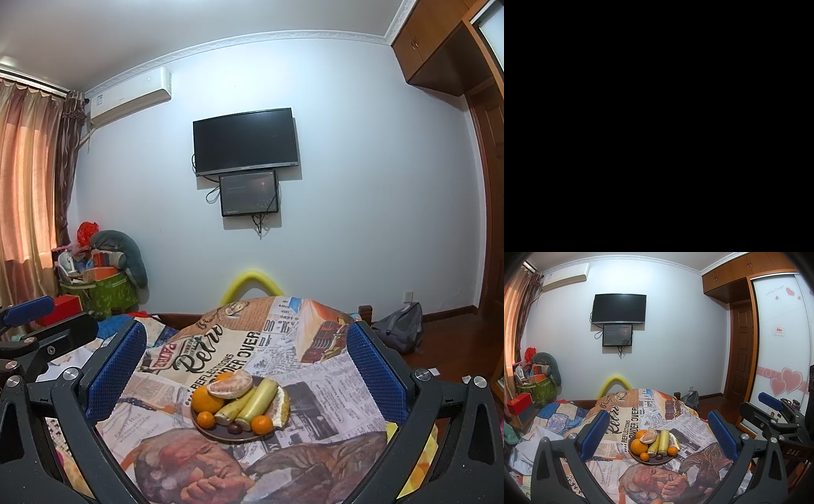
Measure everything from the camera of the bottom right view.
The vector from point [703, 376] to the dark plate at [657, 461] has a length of 200 centimetres.
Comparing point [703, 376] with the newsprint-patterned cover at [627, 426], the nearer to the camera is the newsprint-patterned cover at [627, 426].
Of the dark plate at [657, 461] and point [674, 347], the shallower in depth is the dark plate at [657, 461].
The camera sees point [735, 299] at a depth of 153 centimetres.
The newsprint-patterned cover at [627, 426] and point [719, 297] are 248 centimetres apart.
